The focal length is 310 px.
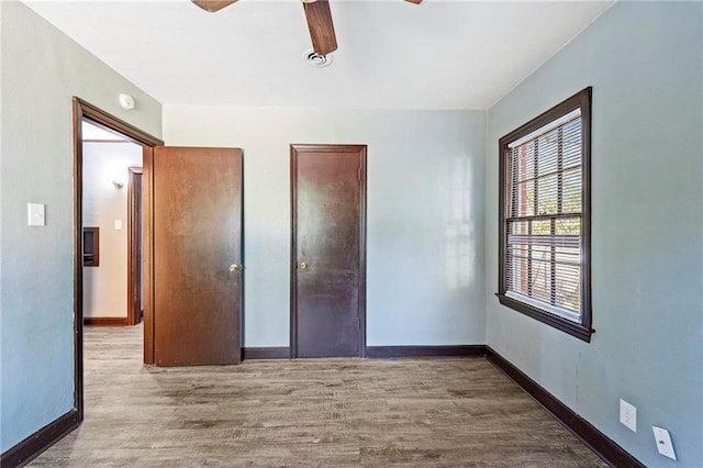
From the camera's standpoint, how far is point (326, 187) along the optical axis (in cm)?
305

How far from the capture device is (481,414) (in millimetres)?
2119

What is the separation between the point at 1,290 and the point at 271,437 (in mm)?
1631

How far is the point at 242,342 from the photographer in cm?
301

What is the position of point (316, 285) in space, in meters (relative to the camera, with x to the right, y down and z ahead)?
(-0.34, 0.50, 3.07)

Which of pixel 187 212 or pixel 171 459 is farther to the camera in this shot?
pixel 187 212

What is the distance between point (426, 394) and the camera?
2371 millimetres

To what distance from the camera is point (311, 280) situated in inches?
121

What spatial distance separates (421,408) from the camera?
2.19 metres

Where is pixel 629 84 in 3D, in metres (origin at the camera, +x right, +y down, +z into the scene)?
(1.41, -0.76, 1.58)

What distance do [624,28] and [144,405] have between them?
373 centimetres

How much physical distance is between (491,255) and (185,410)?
9.36 feet

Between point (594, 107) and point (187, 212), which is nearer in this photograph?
point (594, 107)

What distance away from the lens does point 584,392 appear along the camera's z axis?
187 centimetres

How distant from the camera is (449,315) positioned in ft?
10.3

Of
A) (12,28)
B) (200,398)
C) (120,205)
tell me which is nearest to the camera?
(12,28)

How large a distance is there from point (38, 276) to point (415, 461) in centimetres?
235

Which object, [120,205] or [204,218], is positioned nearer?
[204,218]

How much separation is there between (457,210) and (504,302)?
966mm

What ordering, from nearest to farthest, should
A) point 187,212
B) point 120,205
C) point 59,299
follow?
point 59,299 < point 187,212 < point 120,205

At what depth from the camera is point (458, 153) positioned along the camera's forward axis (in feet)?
10.2

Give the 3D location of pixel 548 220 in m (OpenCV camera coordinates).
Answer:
(1.41, -0.10, 2.23)

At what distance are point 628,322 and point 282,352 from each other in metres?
2.63
